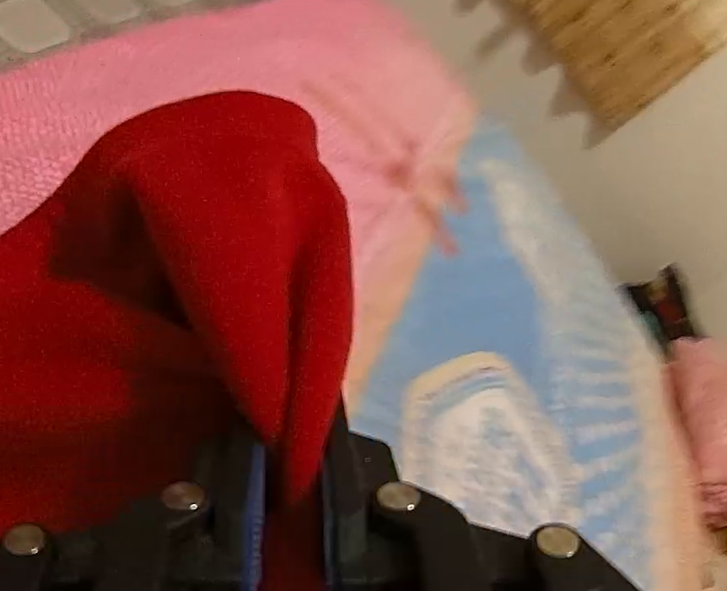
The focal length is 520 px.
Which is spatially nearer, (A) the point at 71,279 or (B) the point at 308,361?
(B) the point at 308,361

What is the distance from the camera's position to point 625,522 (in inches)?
28.50

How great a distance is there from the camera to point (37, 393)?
0.336 feet

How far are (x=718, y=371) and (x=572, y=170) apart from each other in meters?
1.068

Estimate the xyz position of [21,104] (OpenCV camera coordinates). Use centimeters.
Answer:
(-22.6, -12.7, 27.2)

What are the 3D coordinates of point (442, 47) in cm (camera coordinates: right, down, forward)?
(34.4, -98.9, 190.5)

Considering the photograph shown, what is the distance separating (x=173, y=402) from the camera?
112 millimetres

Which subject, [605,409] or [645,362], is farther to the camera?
[645,362]

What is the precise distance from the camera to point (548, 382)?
703mm

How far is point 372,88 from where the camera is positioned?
669 mm

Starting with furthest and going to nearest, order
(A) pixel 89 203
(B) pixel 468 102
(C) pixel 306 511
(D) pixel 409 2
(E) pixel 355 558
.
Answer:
(D) pixel 409 2 > (B) pixel 468 102 > (A) pixel 89 203 > (C) pixel 306 511 > (E) pixel 355 558

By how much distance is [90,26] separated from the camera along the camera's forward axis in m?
1.002

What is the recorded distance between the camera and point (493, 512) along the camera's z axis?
0.474 m

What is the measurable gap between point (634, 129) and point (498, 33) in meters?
0.695

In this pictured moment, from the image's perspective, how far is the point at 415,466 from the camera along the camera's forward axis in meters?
0.414

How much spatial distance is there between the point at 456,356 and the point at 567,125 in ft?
5.854

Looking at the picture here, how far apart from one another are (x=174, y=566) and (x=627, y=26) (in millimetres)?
2132
